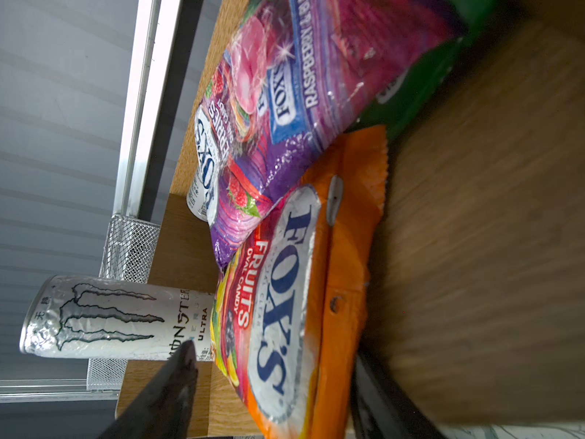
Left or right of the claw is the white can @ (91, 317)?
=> Left
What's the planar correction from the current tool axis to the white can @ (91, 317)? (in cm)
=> Left 13.1 cm; down 5.8 cm
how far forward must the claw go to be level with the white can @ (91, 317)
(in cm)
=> About 6.9 cm
